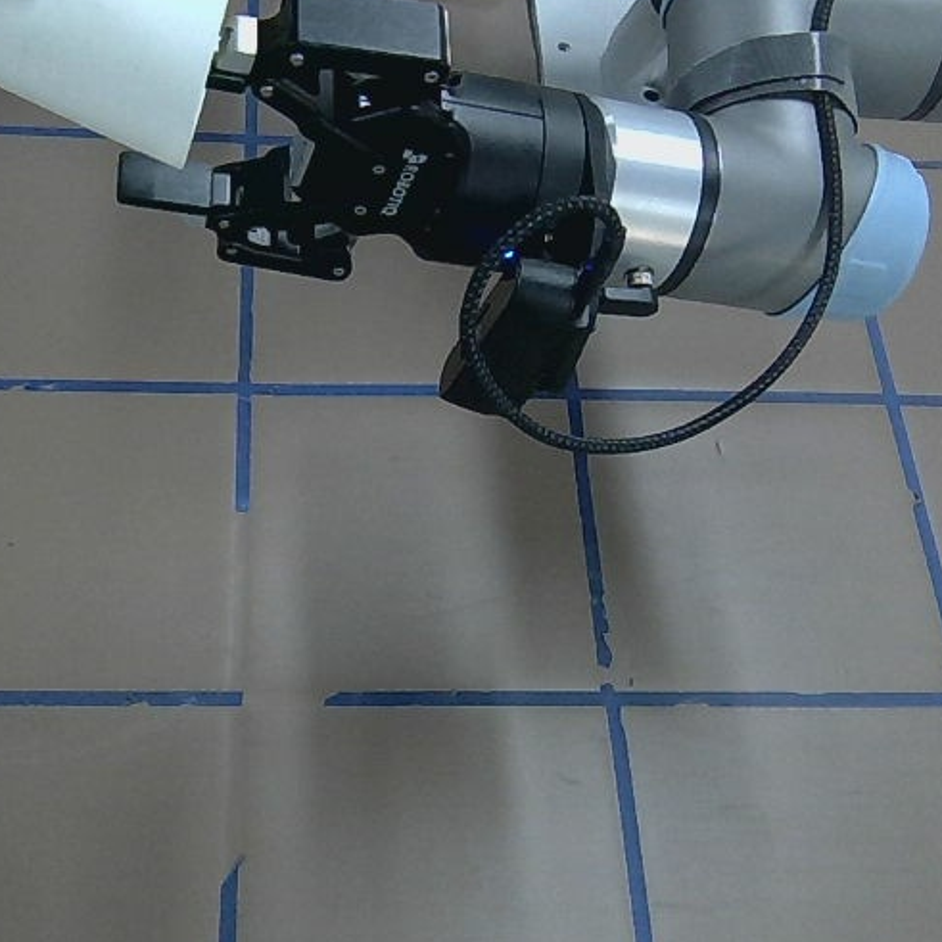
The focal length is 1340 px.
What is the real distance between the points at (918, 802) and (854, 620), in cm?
12.7
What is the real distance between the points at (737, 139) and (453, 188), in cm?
12.4
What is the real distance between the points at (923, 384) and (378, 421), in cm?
41.3
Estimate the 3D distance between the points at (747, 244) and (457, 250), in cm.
11.8
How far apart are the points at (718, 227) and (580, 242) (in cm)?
5.5
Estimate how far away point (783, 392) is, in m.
0.999
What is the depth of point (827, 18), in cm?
56.5
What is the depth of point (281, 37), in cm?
46.0
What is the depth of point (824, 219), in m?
0.536
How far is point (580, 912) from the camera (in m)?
0.796
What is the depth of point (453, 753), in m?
0.840
